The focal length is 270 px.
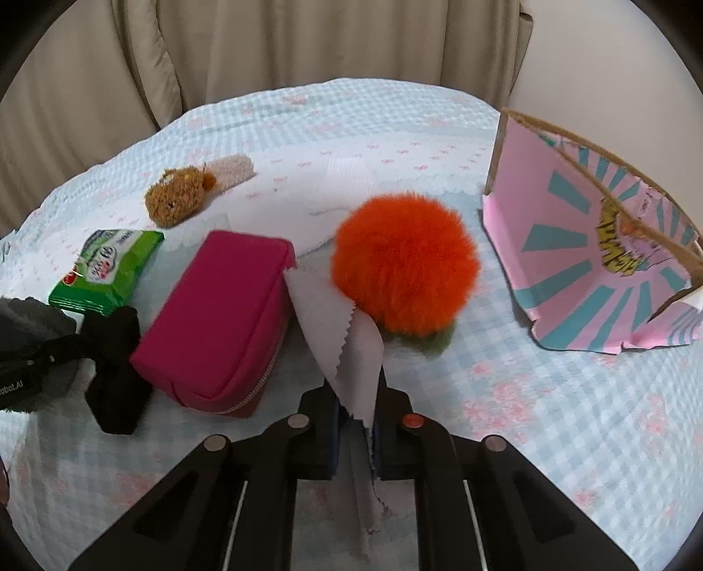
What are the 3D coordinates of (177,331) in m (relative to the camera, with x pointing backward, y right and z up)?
(-0.106, -0.081, -0.014)

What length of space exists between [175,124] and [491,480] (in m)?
0.670

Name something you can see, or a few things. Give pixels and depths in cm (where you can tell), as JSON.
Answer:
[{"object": "magenta pouch", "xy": [219, 316], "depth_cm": 11.2}, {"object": "orange pom-pom", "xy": [404, 263], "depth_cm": 11.3}, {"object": "thin pale grey cloth", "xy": [346, 347]}]

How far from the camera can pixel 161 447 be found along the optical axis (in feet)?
0.335

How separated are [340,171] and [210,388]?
0.237 m

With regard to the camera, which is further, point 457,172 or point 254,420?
point 457,172

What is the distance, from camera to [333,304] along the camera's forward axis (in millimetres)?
118

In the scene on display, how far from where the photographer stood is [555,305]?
0.122 m

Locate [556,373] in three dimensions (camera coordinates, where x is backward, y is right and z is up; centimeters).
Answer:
(-12.5, 12.6, -4.3)

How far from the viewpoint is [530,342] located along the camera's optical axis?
0.462ft

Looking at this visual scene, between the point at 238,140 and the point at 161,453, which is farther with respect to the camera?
the point at 238,140

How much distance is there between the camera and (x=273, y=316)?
12.0 centimetres

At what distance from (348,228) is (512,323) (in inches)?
4.65

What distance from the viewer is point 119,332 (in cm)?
10.9

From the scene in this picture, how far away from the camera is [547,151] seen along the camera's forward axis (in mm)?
109

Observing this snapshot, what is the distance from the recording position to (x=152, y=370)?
0.095 metres

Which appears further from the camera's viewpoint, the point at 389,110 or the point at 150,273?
the point at 389,110

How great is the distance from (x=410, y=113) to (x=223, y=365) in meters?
0.501
